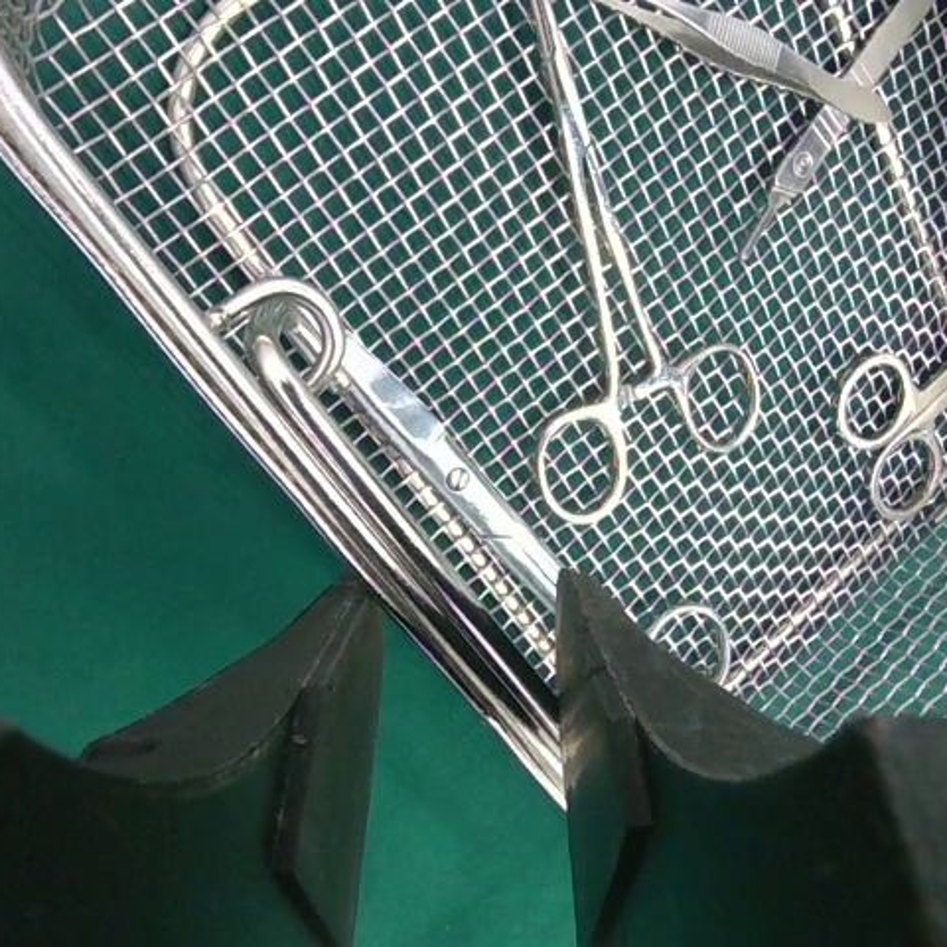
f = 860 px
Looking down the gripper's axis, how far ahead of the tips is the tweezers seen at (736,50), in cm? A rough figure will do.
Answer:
11 cm.
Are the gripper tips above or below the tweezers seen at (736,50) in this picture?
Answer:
Below.
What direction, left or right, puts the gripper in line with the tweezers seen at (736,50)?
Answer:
Right.
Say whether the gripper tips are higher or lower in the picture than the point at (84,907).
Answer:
Higher.
